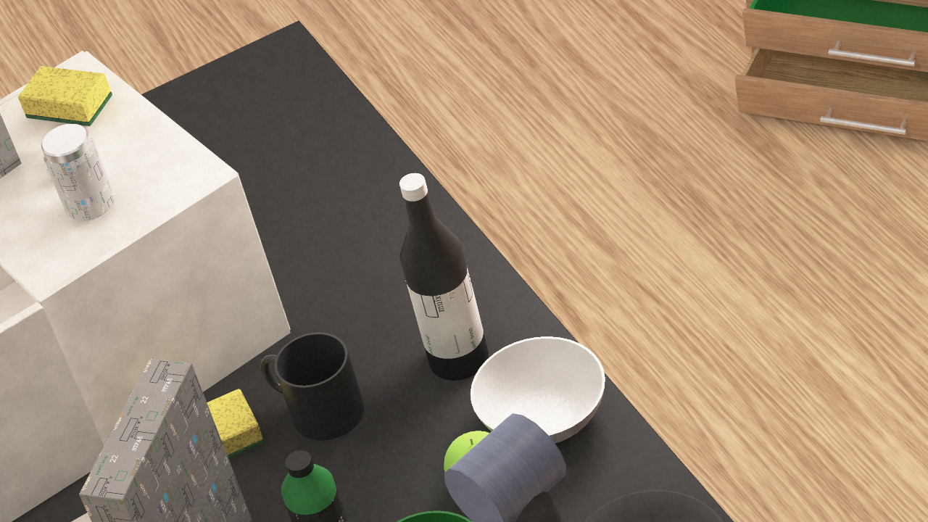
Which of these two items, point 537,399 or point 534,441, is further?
point 537,399

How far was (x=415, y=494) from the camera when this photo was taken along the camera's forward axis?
8.673ft

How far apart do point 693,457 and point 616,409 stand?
1.040 m

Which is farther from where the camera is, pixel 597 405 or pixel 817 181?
pixel 817 181

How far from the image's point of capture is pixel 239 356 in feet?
9.322

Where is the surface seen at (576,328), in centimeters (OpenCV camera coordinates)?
(20.0, 11.9, 395.4)

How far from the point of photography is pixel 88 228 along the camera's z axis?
2672mm

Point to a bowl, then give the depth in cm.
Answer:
[540, 386], 272.3 cm

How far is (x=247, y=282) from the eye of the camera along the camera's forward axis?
2788 mm

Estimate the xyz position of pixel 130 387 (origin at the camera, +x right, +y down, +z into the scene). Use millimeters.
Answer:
(-412, 156, 2747)

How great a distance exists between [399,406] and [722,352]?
121.7 cm

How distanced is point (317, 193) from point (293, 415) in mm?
442

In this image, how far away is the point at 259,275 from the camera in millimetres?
2796

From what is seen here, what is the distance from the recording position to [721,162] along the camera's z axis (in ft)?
13.767

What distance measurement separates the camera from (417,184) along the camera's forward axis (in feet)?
8.471

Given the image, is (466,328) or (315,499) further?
(466,328)

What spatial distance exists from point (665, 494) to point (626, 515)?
5.2cm

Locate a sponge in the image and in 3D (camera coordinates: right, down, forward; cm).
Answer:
[65,96], at (-50.2, -20.8, 280.8)

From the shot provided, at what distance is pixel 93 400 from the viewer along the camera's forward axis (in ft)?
8.923
